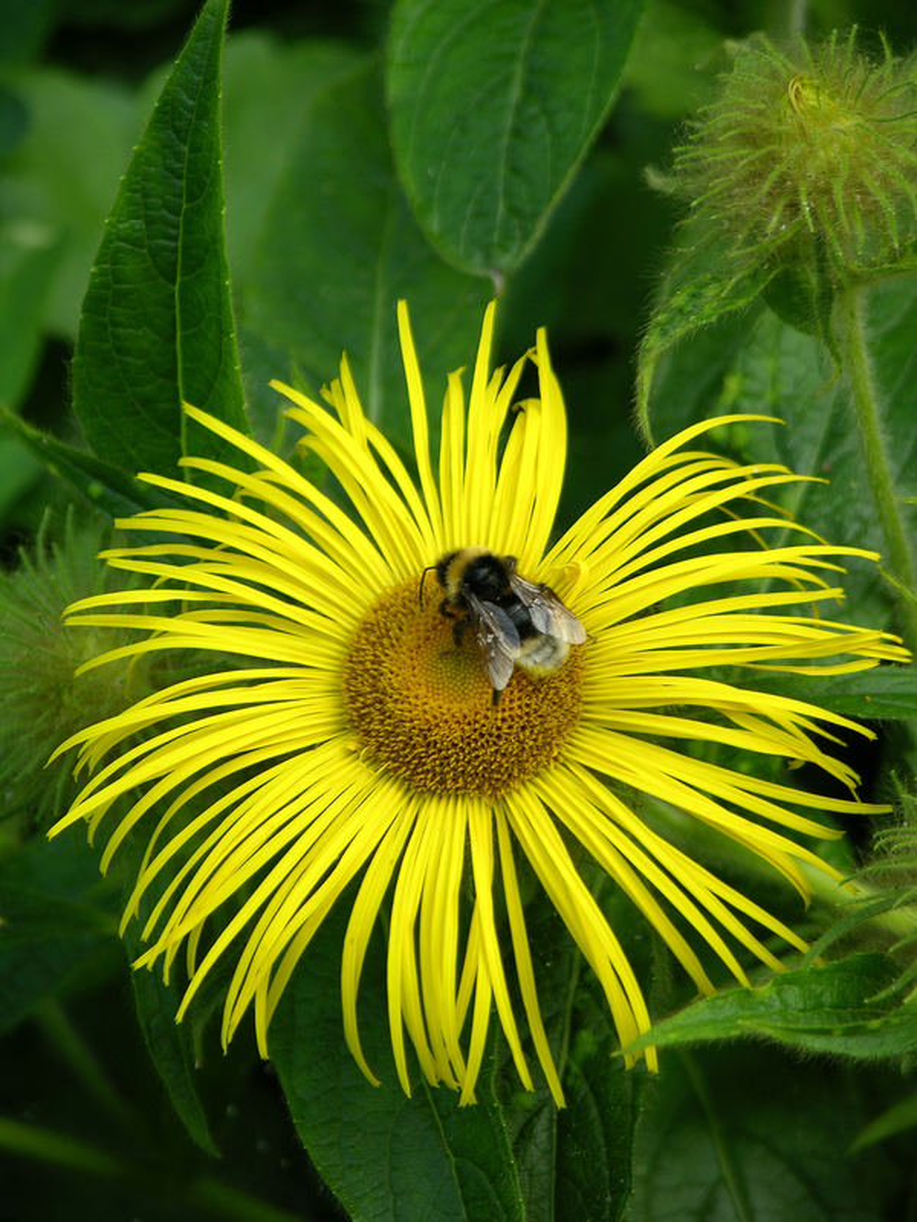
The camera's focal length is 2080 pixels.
Query: In this image, is the yellow flower narrower than 19cm? Yes or no?
Result: Yes.
Query: Planning a pinch grasp on the bumblebee: how wide is it in centimetres?
Result: Approximately 0.8cm.
Query: How much length does the bumblebee have in centimetres?
Result: Approximately 1.5cm.
Query: For this image, determine the depth of the yellow flower. Give it in centimetres.
Result: Approximately 20.0cm.
